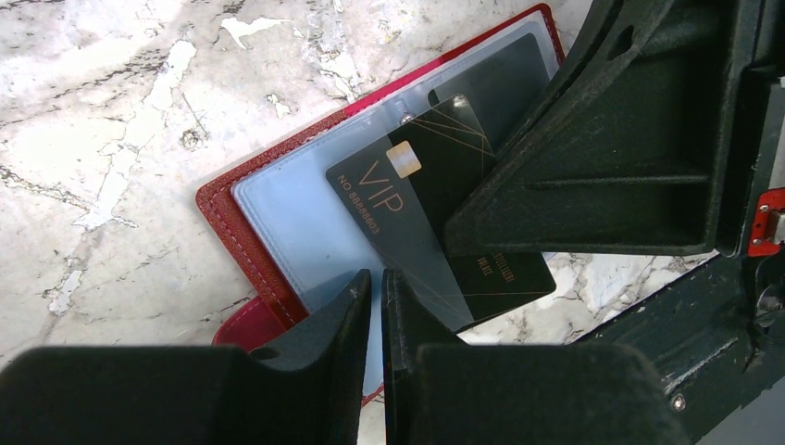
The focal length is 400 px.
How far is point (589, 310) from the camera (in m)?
0.21
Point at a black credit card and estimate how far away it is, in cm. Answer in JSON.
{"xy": [404, 181], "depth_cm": 14.2}
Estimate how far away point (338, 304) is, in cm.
10.5
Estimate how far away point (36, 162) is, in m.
0.11
